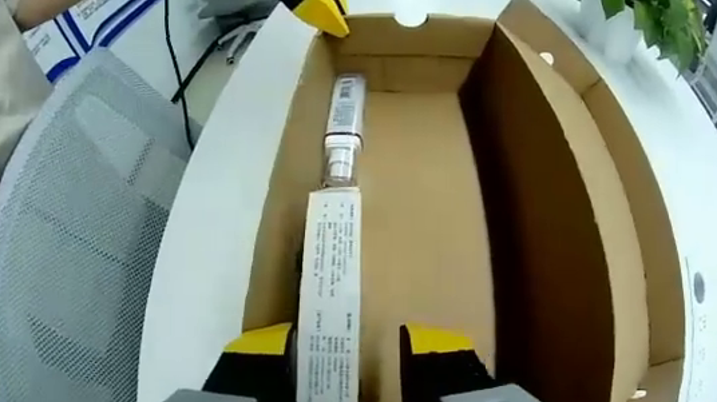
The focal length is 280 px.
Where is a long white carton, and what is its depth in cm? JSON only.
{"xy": [329, 302], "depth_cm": 11.5}
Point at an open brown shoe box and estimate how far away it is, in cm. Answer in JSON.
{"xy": [273, 235], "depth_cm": 13.0}
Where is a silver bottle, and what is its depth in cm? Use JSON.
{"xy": [343, 128], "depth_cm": 21.0}
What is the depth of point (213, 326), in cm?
17.8
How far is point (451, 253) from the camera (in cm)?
18.4
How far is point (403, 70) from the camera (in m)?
0.240
